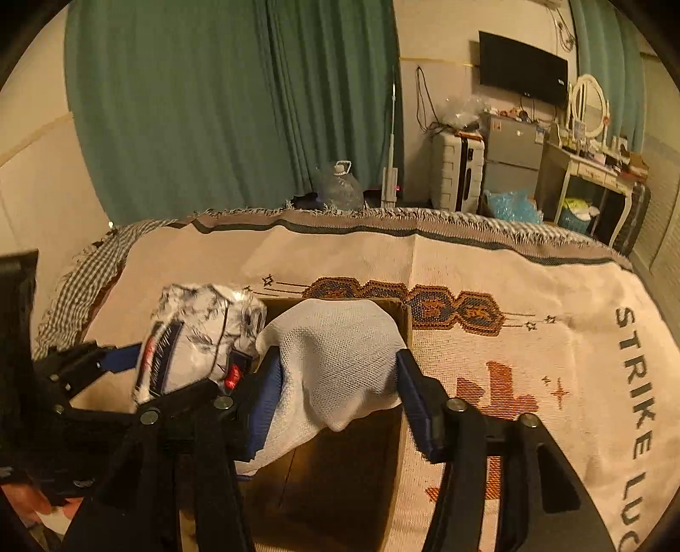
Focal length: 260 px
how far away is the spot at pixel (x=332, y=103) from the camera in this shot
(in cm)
~161.3 cm

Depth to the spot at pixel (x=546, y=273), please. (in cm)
~32.3 cm

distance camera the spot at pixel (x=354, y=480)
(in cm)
~18.5 cm

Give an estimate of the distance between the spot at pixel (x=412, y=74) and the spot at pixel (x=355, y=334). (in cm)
~197.0 cm

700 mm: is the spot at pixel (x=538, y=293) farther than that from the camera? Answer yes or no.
no

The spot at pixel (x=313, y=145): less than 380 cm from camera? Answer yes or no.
yes

